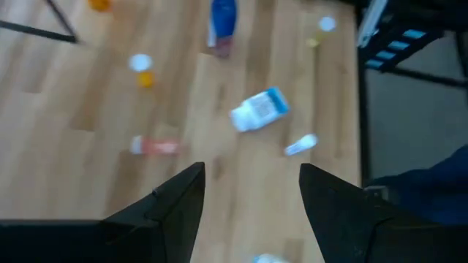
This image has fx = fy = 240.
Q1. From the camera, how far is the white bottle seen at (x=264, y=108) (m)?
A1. Seen from the camera, the white bottle seen at (x=264, y=108) lies at a depth of 0.378 m.

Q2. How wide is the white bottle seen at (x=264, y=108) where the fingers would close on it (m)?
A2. The real-world width of the white bottle seen at (x=264, y=108) is close to 0.048 m.

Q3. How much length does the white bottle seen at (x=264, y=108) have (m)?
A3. At full length, the white bottle seen at (x=264, y=108) measures close to 0.094 m.

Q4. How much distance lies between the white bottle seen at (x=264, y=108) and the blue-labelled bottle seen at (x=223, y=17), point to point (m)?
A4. A straight line from the white bottle seen at (x=264, y=108) to the blue-labelled bottle seen at (x=223, y=17) would be 0.150 m long.

